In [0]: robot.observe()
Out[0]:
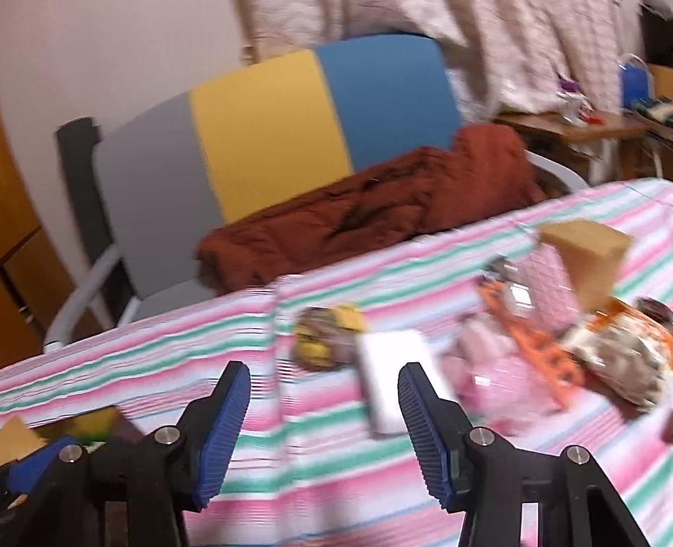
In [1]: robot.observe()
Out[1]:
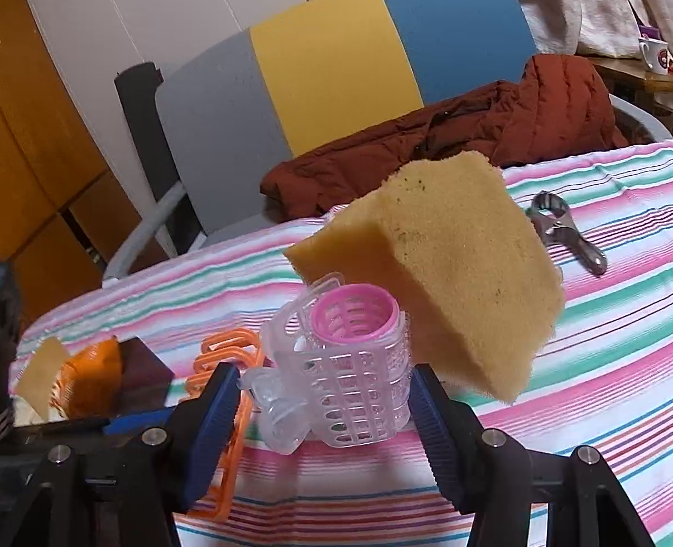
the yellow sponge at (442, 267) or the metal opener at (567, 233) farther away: the metal opener
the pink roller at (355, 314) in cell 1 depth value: 4 in
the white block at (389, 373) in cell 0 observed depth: 10 in
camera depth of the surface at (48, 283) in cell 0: 41 in
